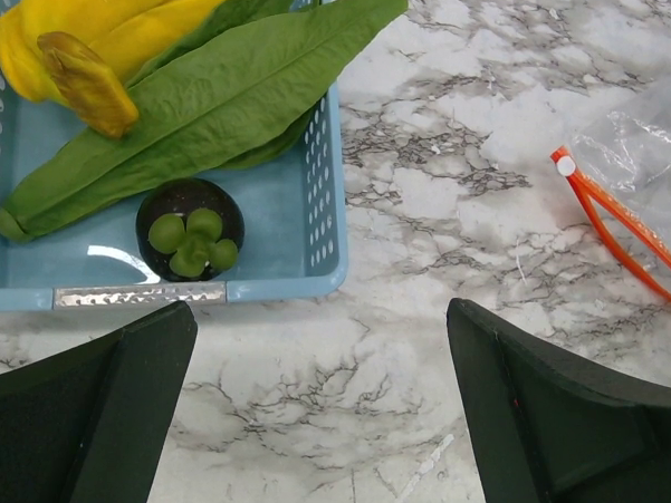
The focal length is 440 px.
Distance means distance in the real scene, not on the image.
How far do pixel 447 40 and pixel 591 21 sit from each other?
167 mm

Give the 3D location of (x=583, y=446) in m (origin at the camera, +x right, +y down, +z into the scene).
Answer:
(0.039, 0.031, 0.068)

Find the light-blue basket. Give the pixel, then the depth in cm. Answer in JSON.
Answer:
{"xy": [326, 148], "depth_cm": 26.2}

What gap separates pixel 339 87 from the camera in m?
0.35

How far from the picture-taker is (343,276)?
9.38 inches

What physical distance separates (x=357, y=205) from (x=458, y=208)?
0.278 feet

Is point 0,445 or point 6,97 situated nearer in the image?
point 0,445

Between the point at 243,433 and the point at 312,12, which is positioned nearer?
the point at 312,12

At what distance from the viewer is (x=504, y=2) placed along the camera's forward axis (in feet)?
1.35

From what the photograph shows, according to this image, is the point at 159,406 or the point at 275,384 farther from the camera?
the point at 275,384

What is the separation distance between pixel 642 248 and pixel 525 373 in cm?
38.4

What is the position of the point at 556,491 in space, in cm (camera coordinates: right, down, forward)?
(4.0, 4.3, 7.7)

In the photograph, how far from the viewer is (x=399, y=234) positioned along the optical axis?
33.9cm

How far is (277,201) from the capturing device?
320 mm

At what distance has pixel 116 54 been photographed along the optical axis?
0.900ft

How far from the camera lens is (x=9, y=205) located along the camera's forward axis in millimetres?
255

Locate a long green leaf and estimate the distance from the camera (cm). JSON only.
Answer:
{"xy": [203, 104], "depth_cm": 25.1}

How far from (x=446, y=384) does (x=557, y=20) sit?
364 millimetres

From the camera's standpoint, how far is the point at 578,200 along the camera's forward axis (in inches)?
14.25
